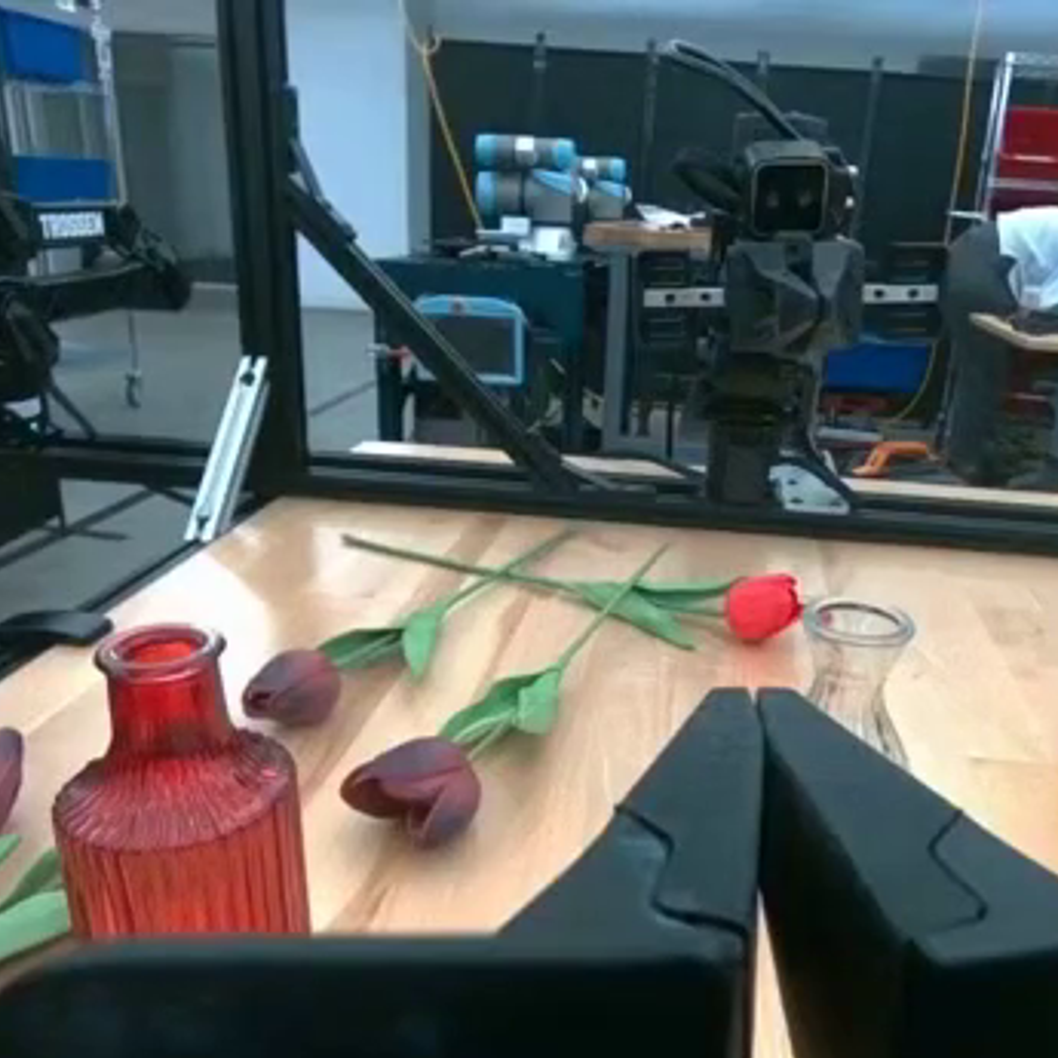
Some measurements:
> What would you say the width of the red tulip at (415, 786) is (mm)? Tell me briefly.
42 mm
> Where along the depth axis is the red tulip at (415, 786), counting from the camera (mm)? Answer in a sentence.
Its depth is about 373 mm.
